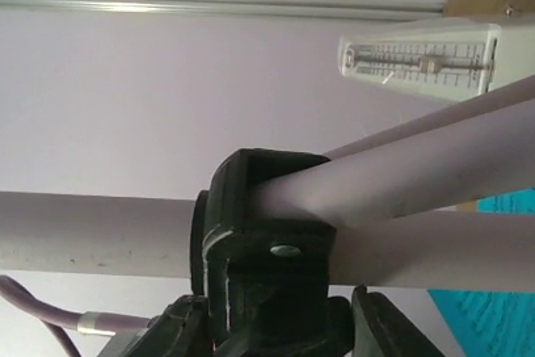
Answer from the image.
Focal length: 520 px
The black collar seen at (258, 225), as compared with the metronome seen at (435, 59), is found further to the left in the image.
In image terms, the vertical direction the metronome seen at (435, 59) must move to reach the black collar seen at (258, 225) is down.
